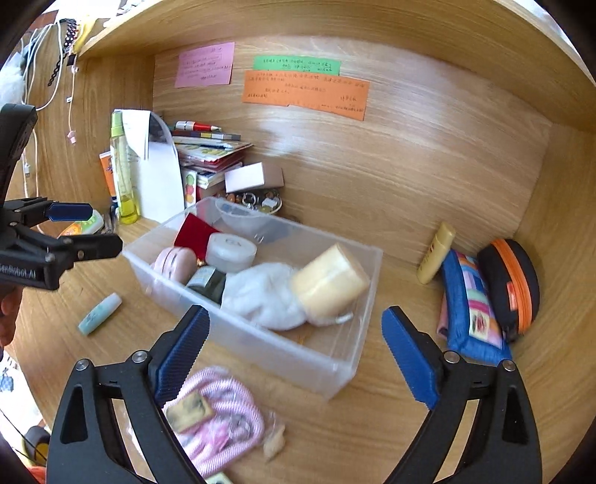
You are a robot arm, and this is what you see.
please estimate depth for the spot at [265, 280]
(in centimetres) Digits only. 22.2
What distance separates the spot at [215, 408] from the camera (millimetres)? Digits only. 147
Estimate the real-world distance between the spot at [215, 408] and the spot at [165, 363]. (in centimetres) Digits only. 12.6
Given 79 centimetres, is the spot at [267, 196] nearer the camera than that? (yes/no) Yes
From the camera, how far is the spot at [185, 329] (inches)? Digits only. 3.3
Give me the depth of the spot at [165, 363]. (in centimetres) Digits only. 6.3
